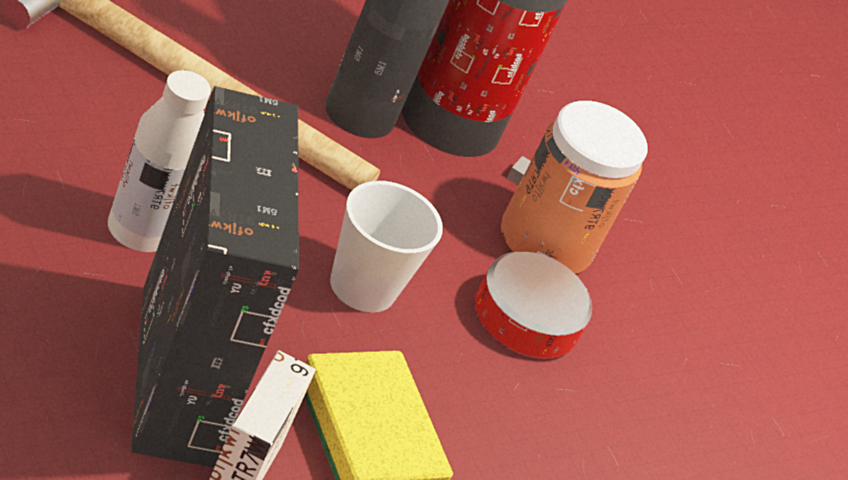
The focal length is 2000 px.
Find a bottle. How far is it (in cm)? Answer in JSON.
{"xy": [158, 162], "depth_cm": 138.3}
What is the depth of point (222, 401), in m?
1.273
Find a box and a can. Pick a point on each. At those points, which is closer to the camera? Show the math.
Box: pixel (218, 277), depth ≈ 119.7 cm
Can: pixel (533, 305), depth ≈ 148.7 cm
Compare the depths: 119.7 < 148.7
Closer to the camera: box
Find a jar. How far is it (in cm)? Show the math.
Position in the image: (575, 184)
Opposite edges: (541, 254), (614, 109)
Size in the image = √((614 − 541)² + (254 − 109)²) = 162 px
Actual size ≈ 12.5 cm
Distance = focal length × actual size ÷ size in the image = 2000 × 12.5 ÷ 162 = 154.3 cm
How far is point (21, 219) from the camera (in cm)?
142.2
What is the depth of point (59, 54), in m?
1.564
